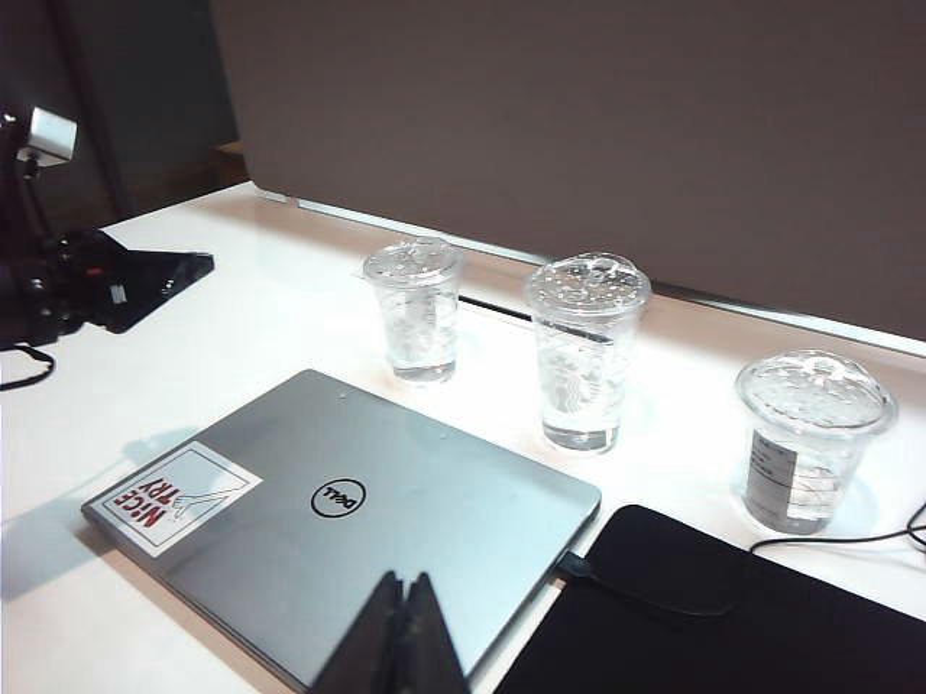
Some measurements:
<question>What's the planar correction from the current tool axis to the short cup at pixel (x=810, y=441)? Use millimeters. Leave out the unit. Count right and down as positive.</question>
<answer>[215, 185]</answer>
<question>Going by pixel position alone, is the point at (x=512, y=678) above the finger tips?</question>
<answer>nope</answer>
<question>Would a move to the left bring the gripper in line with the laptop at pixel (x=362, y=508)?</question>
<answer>yep</answer>
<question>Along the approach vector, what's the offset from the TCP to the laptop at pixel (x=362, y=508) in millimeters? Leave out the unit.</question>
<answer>283</answer>
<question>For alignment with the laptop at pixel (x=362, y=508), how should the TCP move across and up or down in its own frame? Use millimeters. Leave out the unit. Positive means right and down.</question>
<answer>[-76, 271]</answer>
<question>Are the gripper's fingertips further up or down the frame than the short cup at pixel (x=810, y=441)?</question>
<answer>down</answer>
